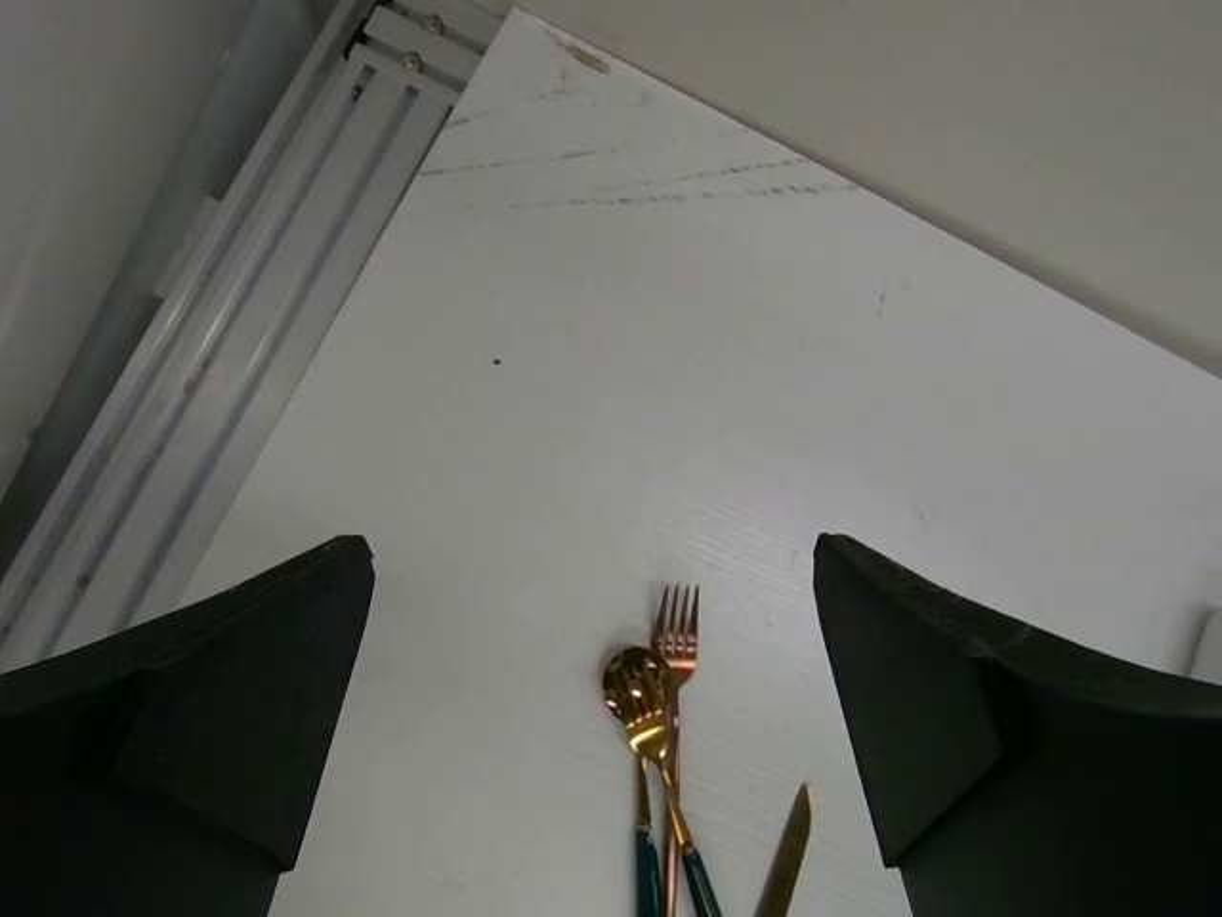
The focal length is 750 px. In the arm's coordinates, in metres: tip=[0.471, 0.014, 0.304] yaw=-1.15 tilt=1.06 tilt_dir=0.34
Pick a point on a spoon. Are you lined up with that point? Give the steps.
Spoon: pixel (636, 682)
Going straight down, the gripper lands at: (536, 577)
Offset right in the image ≈ 0.055 m
Offset up in the image ≈ -0.059 m
Image right, in the arm's axes = (cos(yaw), sin(yaw)) = (cos(-1.15), sin(-1.15)) = (0.408, -0.913)
Image up, in the arm's axes = (-sin(yaw), cos(yaw)) = (0.913, 0.408)
Move = offset right × image right + offset up × image up = 0.055 × (0.408, -0.913) + (-0.059) × (0.913, 0.408) = (-0.031, -0.074) m
New position = tip + move = (0.471, 0.014) + (-0.031, -0.074) = (0.440, -0.060) m
Distance to move = √((-0.031)² + (-0.074)²) = 0.080 m
Lined up (within 0.02 m)? 0.080 ≥ 0.02, so no
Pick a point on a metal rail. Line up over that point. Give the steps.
Metal rail: pixel (210, 344)
Going straight down, the gripper lands at: (536, 577)
Offset right in the image ≈ -0.194 m
Offset up in the image ≈ 0.138 m
Image right, in the arm's axes = (cos(yaw), sin(yaw)) = (cos(-1.15), sin(-1.15)) = (0.408, -0.913)
Image up, in the arm's axes = (-sin(yaw), cos(yaw)) = (0.913, 0.408)
Move = offset right × image right + offset up × image up = -0.194 × (0.408, -0.913) + 0.138 × (0.913, 0.408) = (0.047, 0.233) m
New position = tip + move = (0.471, 0.014) + (0.047, 0.233) = (0.518, 0.247) m
Distance to move = √(0.047² + 0.233²) = 0.238 m
Lined up before moving (within 0.02 m)? 0.238 ≥ 0.02, so no
